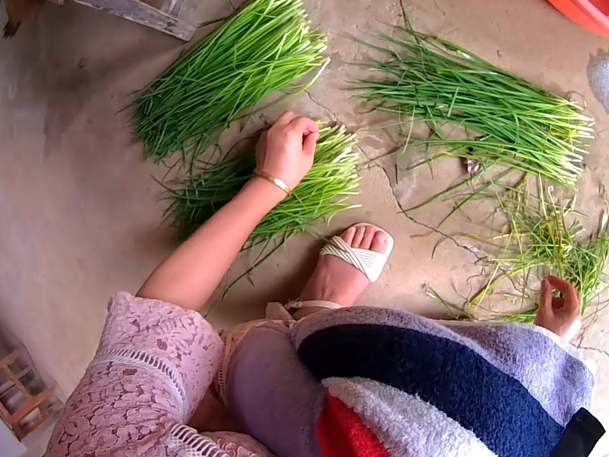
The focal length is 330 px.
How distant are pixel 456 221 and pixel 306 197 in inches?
8.93

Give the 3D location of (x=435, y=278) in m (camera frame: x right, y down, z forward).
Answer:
(0.208, 0.079, 0.496)

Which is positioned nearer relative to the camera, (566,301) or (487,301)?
(566,301)

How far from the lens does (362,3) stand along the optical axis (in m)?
0.401

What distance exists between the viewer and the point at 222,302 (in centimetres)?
62.3

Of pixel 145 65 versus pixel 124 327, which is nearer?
pixel 124 327

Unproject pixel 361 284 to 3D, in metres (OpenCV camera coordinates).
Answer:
(0.083, 0.082, 0.478)

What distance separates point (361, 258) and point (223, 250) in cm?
20.2

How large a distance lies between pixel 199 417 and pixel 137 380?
122 millimetres

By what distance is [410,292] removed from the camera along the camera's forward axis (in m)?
0.515

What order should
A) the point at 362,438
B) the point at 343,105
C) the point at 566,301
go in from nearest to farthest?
the point at 362,438 → the point at 566,301 → the point at 343,105

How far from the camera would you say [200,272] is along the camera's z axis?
0.348m

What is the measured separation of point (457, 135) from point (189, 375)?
438 mm

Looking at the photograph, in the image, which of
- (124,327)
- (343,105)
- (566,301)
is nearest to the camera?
(124,327)

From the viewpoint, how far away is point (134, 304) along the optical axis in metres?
0.264

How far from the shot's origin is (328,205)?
486mm

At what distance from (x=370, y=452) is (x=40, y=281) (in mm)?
1192

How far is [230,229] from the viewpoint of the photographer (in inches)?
15.05

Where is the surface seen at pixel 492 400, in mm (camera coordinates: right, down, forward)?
(91, 83, 127)

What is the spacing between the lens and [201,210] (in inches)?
21.57

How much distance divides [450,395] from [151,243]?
2.084 feet

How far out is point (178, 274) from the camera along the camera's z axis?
1.080 feet

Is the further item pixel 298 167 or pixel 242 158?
pixel 242 158
